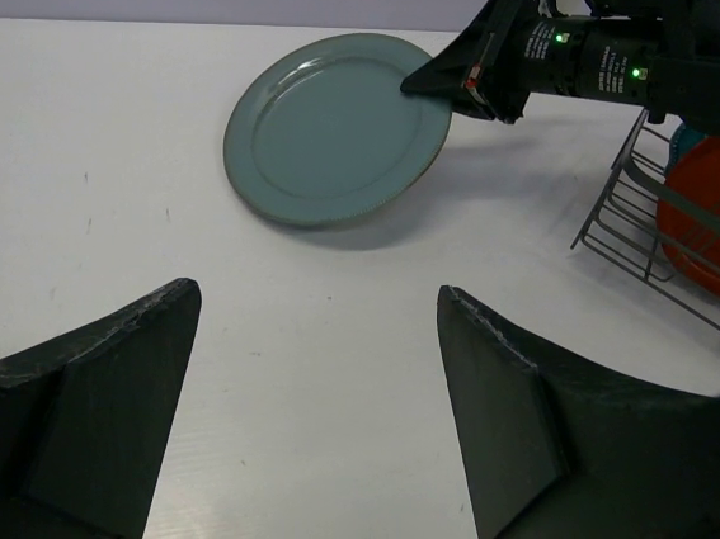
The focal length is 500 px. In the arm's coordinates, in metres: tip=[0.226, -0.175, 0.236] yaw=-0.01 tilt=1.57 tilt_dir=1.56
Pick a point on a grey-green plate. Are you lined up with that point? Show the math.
Grey-green plate: pixel (325, 136)
Spot straight below the gripper: (259, 482)
Gap right in the image ≈ 0.028 m
Gap up in the image ≈ 0.292 m
Image right, in the arm's axes = (cos(yaw), sin(yaw)) = (cos(-0.01), sin(-0.01)) = (1.000, -0.010)
Image up, in the arm's axes = (-sin(yaw), cos(yaw)) = (0.010, 1.000)
Move = gap right × image right + gap up × image up = 0.028 × (1.000, -0.010) + 0.292 × (0.010, 1.000) = (0.031, 0.292) m
Goal = tip + move = (0.226, -0.175) + (0.031, 0.292) = (0.257, 0.117) m
Length of the move = √(0.031² + 0.292²) = 0.294 m
Lined up (within 0.02 m)? 0.294 ≥ 0.02, so no
